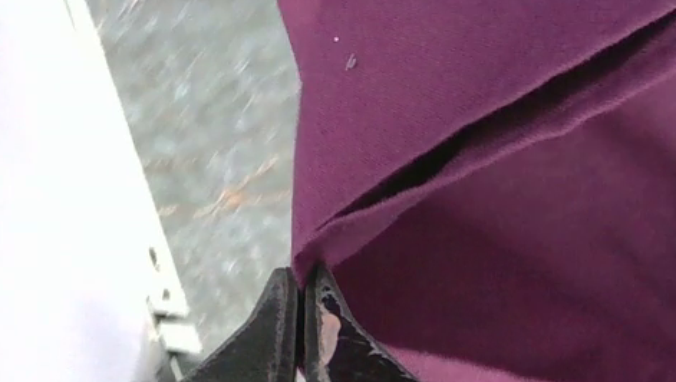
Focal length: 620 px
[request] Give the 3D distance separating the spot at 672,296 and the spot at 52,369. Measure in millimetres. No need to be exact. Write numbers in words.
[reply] three hundred thirty-six millimetres
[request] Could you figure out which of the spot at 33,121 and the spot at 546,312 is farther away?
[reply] the spot at 33,121
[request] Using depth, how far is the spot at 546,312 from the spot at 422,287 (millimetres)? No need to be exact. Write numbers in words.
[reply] forty-nine millimetres
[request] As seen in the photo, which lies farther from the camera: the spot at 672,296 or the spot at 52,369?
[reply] the spot at 52,369
